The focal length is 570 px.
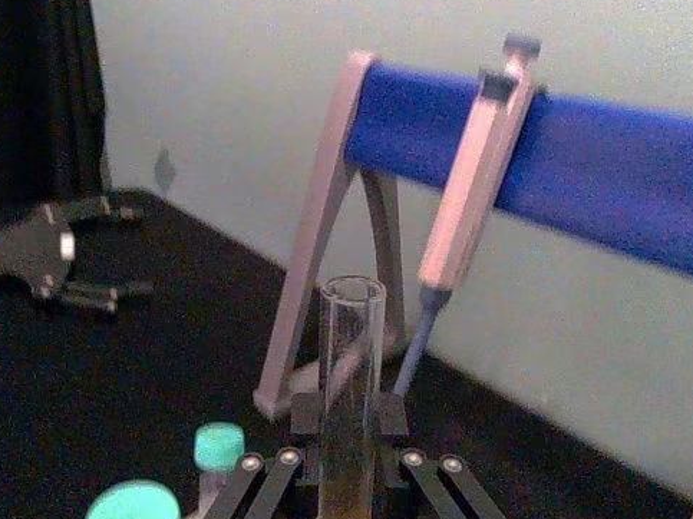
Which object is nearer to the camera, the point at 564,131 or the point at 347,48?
the point at 564,131

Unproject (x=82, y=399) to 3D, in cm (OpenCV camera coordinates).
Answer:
(-21.2, 11.2, 44.8)

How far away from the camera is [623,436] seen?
43.9 centimetres

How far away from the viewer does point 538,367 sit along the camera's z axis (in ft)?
1.558

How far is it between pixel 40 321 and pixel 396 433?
0.504 metres

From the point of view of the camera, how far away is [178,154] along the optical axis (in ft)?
2.653

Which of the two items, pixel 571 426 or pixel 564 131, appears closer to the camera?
pixel 564 131

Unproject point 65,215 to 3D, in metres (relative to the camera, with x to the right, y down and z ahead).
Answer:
(-0.210, -0.033, 0.410)

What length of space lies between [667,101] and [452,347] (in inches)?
10.77

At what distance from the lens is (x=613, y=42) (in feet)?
1.207

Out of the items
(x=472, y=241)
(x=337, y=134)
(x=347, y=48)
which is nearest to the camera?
(x=472, y=241)

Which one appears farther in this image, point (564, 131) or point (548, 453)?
point (548, 453)

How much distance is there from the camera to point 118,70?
2.871ft

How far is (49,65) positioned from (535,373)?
2.798 ft

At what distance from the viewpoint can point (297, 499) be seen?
0.134m

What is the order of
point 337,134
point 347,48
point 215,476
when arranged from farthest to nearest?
point 347,48 → point 337,134 → point 215,476

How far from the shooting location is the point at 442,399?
1.601ft

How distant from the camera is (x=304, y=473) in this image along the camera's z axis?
13.7 cm

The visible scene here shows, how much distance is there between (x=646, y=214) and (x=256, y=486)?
221mm

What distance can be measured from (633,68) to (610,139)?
12.3 cm

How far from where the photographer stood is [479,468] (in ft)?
1.376

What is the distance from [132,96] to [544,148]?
2.437ft

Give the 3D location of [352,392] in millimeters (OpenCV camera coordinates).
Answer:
(1, 32, 141)
